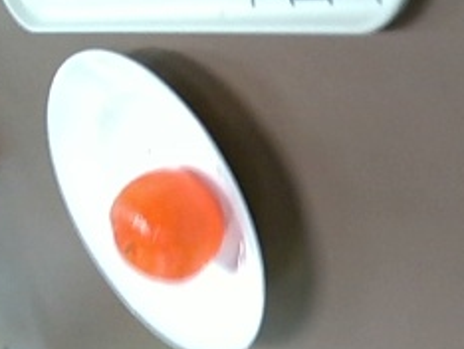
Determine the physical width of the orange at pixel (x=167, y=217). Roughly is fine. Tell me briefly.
My estimate is 7 cm.
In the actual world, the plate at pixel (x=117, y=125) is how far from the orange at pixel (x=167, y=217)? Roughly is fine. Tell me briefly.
I get 10 cm.
